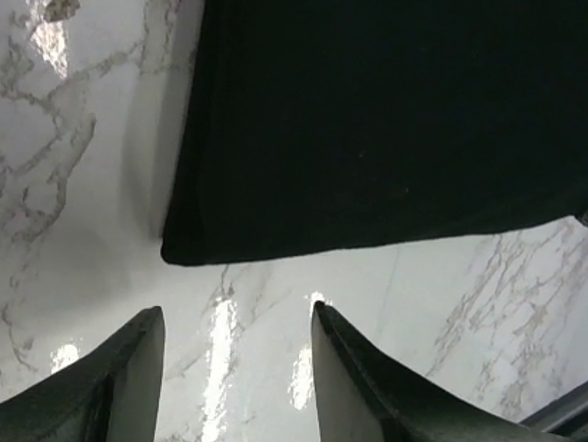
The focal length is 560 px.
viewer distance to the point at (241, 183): 15.3 centimetres.
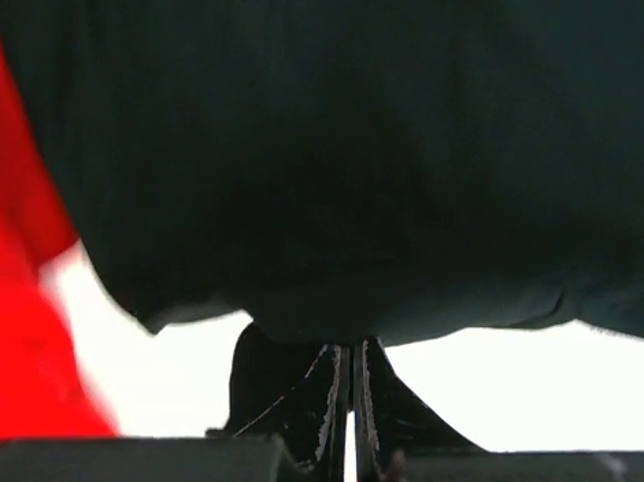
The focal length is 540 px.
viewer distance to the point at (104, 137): 25.4 centimetres.
